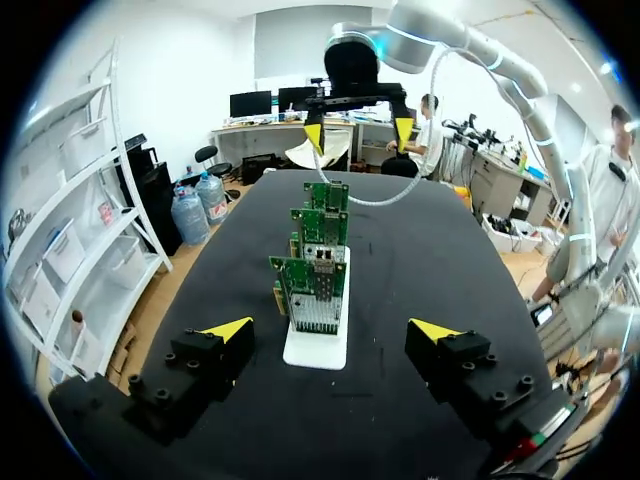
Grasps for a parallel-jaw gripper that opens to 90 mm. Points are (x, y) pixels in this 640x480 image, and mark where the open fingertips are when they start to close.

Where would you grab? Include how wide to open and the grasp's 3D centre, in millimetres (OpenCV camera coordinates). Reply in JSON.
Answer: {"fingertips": [[262, 269], [358, 284]], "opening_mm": 87, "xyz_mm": [-19, 28, 179]}

